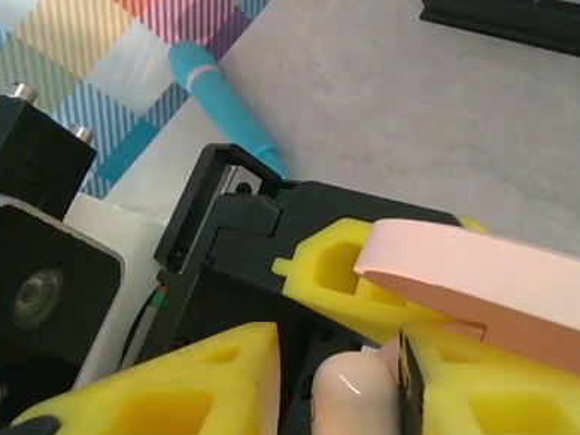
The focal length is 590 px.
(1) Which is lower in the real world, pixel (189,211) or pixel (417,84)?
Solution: pixel (417,84)
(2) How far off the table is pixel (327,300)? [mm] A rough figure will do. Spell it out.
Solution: two hundred seventy-nine millimetres
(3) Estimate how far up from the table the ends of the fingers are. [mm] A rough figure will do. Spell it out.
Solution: two hundred ninety-two millimetres
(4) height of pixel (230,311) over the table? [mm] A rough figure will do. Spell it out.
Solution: two hundred seventy-one millimetres
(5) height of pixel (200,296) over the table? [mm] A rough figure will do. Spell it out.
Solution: two hundred eighty millimetres
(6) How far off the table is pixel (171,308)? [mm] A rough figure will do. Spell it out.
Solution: two hundred eighty-two millimetres
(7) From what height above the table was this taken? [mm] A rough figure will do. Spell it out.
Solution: three hundred seventy-seven millimetres
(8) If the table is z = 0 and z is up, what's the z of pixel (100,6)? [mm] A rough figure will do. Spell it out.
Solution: one hundred thirteen millimetres
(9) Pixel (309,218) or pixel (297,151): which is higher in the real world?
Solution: pixel (309,218)
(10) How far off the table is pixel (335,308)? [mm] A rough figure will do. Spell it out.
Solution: two hundred seventy-eight millimetres
